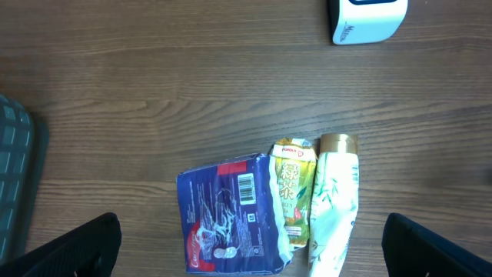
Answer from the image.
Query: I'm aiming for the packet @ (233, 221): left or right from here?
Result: Left.
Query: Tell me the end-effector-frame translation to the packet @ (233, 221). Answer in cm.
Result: 1.5 centimetres to the left, then 13.0 centimetres down, then 13.5 centimetres forward.
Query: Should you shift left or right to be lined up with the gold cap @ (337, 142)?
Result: Right.
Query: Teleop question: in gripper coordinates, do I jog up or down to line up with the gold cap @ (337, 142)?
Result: Down.
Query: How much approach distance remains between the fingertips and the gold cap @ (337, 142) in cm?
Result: 21.5 centimetres.
